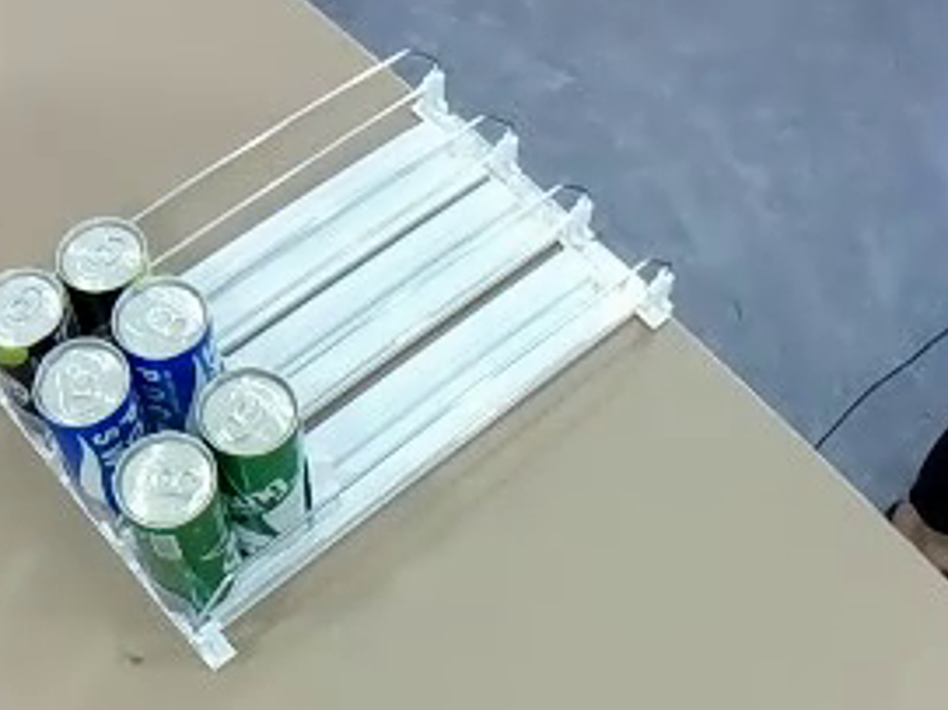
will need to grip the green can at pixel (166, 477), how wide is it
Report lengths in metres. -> 0.048m
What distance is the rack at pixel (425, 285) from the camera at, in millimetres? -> 816mm
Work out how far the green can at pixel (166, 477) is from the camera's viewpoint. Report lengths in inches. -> 23.9in
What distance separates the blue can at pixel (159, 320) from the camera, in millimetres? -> 640mm
